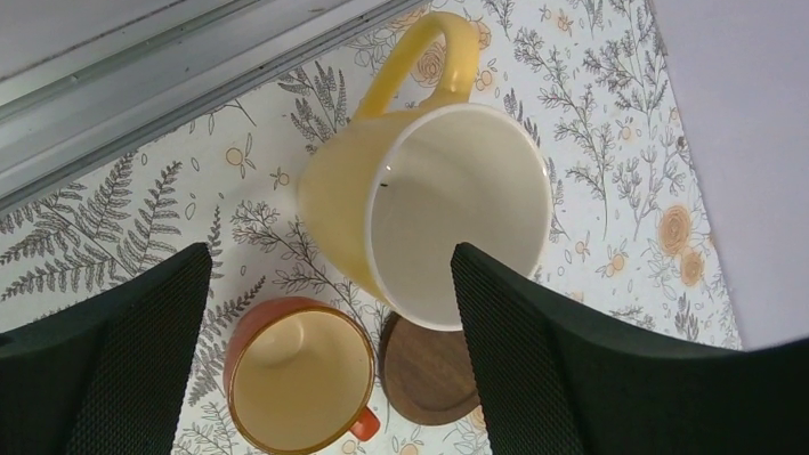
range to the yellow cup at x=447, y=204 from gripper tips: 4 inches
